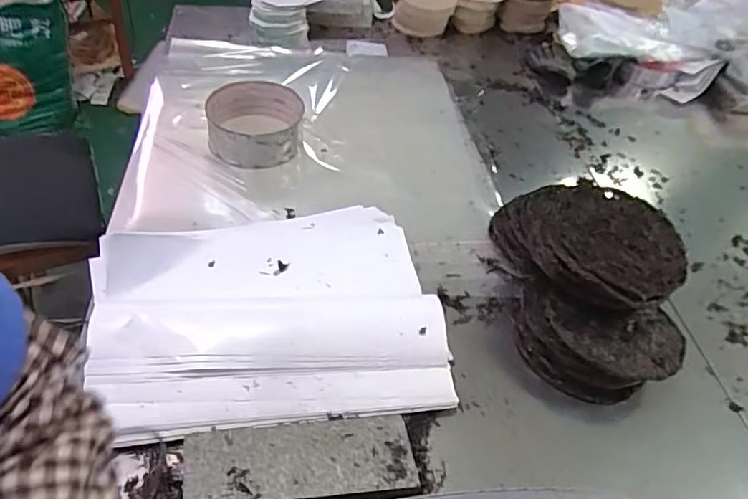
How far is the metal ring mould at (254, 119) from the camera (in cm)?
117.9
